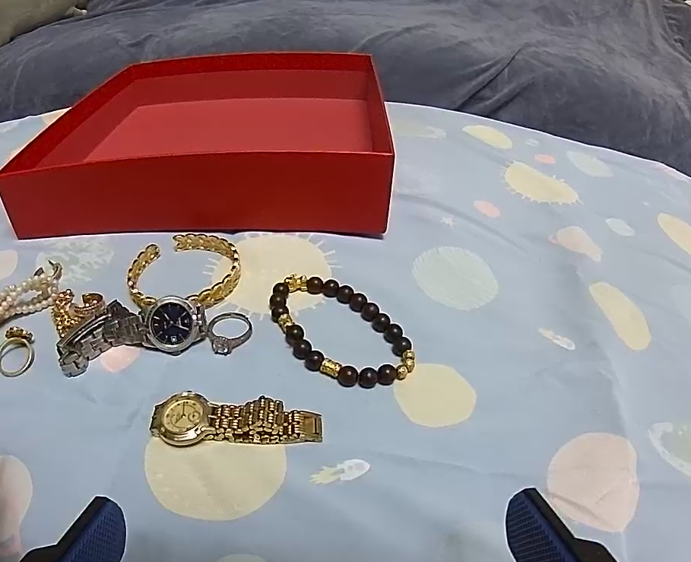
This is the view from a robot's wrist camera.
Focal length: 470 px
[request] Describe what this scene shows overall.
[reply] Several pieces of jewelry, including watches, rings and bracelets, are laid out on a light blue patterned cloth. An open, empty red box sits behind them, with grey fabric in the background. Two gripper fingers are visible at the bottom corners.
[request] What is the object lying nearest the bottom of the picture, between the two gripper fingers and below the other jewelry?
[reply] A gold wristwatch
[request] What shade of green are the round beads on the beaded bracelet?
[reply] The round beads aren't green; they are dark brown or black, with some gold ones.
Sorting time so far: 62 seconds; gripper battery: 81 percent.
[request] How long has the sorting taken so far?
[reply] The sorting has taken 62 seconds so far.
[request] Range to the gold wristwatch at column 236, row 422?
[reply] Roughly 16.2cm.
